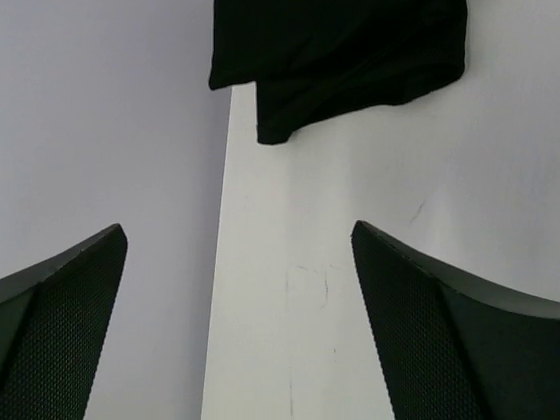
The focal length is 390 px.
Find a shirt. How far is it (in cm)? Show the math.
Position in the image: (340, 20)
Endpoints: (214, 42), (464, 42)
Apparent size = 464 - 214 = 250 px
Real size ≈ 15.3 cm
Distance from the camera = focal length · real size / apparent size = 390 · 15.3 / 250 = 23.9 cm
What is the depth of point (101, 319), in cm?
12.2
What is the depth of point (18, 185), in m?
0.32
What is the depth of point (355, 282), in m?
0.25
